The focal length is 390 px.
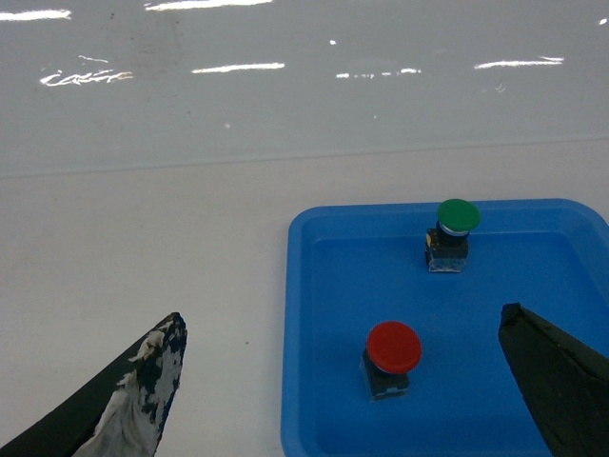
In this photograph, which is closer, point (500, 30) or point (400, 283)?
point (400, 283)

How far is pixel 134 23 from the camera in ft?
1.49

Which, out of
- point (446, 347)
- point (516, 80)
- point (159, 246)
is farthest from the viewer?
point (516, 80)

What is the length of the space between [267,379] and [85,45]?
17.62 inches

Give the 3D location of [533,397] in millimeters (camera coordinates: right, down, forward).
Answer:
(53, 38, 92)

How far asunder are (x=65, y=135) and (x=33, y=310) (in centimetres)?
25.0

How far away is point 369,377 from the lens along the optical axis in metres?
0.29

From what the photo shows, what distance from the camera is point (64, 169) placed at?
0.54 meters

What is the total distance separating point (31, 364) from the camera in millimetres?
354

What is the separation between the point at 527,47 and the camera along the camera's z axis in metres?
0.48

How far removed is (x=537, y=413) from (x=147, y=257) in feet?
1.35

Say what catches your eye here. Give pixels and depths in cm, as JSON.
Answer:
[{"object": "red button", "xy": [392, 351], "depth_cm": 26.4}]

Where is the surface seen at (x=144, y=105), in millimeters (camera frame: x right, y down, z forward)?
(-218, -177, 500)

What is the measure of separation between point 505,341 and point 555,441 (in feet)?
0.08

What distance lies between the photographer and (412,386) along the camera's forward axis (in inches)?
12.56

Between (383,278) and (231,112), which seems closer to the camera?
(383,278)

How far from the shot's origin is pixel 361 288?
0.38 metres

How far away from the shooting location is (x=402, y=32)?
468 millimetres
